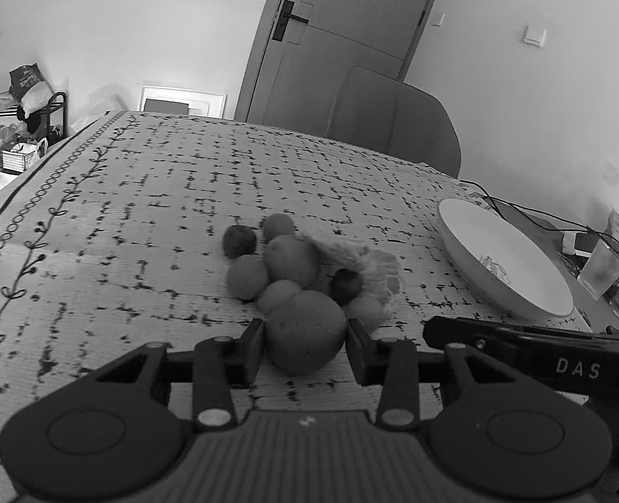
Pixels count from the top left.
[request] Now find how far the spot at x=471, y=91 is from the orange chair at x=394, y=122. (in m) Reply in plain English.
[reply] The distance from the orange chair at x=394, y=122 to the spot at x=471, y=91 is 0.669 m.
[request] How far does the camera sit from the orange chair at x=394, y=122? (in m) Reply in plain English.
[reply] The depth of the orange chair at x=394, y=122 is 0.825 m.
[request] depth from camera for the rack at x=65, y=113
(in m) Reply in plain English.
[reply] Along the camera's viewing axis, the rack at x=65, y=113 is 1.216 m out.
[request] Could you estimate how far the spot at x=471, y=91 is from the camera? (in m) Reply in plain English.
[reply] Seen from the camera, the spot at x=471, y=91 lies at a depth of 1.133 m.
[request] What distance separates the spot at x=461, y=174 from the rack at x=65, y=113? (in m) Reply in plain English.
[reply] In the real scene, the spot at x=461, y=174 and the rack at x=65, y=113 are separated by 2.061 m, point to point.
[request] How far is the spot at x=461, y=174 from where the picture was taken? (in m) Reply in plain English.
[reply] The spot at x=461, y=174 has a depth from the camera of 1.215 m.
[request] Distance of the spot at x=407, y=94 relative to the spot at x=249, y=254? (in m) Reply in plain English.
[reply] The real-world distance between the spot at x=249, y=254 and the spot at x=407, y=94 is approximately 0.830 m.
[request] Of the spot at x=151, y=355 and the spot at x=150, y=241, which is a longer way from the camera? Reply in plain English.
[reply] Of the spot at x=151, y=355 and the spot at x=150, y=241, the more distant from the viewpoint is the spot at x=150, y=241.
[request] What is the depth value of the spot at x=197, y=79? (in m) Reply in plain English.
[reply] From the lens, the spot at x=197, y=79 is about 1.383 m away.
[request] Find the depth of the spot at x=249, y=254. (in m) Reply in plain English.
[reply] In this image, the depth of the spot at x=249, y=254 is roughly 0.216 m.
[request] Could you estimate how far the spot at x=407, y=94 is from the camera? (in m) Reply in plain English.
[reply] The camera depth at the spot at x=407, y=94 is 0.815 m.
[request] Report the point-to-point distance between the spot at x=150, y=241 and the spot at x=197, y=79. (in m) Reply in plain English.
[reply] Between the spot at x=150, y=241 and the spot at x=197, y=79, the distance is 1.554 m.
